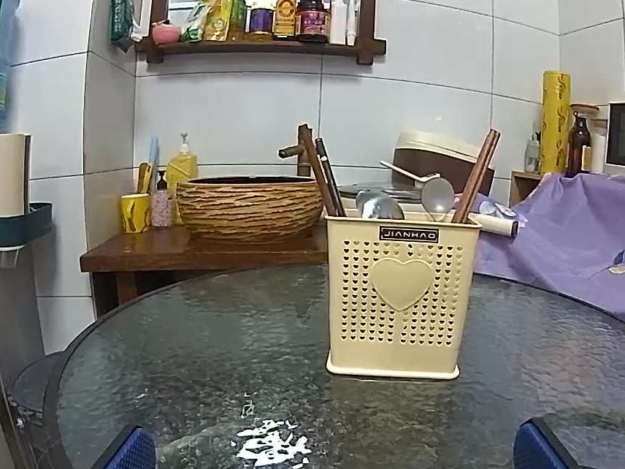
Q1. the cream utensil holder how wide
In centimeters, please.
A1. 13.2 cm wide.

